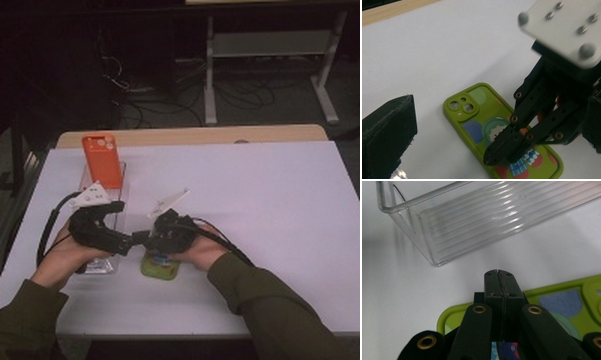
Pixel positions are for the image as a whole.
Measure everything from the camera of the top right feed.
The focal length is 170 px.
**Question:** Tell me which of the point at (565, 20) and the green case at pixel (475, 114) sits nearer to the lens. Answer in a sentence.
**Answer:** That would be the point at (565, 20).

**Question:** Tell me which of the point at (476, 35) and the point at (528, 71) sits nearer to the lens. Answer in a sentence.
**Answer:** That would be the point at (528, 71).

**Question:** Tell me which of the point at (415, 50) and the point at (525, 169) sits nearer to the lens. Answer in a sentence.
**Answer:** That would be the point at (525, 169).

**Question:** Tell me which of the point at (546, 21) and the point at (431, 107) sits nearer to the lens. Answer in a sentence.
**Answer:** That would be the point at (546, 21).

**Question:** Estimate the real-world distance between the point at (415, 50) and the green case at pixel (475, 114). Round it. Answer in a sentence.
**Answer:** It's about 7 inches.

